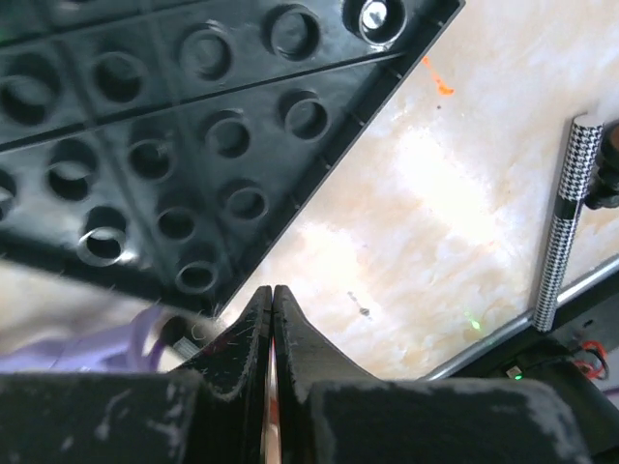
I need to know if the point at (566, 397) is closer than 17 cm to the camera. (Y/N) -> N
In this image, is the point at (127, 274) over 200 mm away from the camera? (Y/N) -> N
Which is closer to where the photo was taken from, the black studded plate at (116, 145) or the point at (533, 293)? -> the black studded plate at (116, 145)
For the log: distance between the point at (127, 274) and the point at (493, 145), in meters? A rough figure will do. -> 0.14 m
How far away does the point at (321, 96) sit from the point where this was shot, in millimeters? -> 119 mm
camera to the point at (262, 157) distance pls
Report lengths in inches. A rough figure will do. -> 5 in
